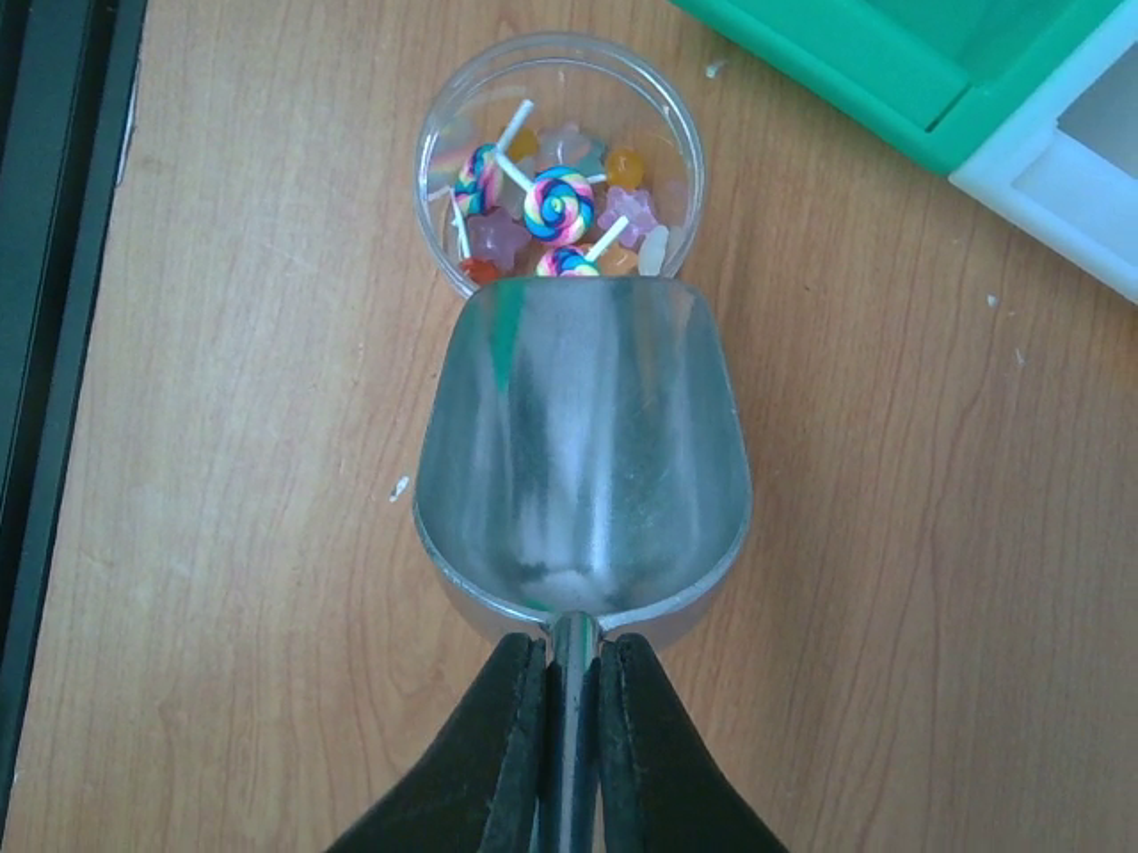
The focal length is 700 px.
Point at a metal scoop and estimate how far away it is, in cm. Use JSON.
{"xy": [582, 487], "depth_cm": 11.5}
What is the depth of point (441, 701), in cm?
25.1
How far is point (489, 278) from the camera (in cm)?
23.7
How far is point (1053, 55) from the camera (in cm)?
20.4
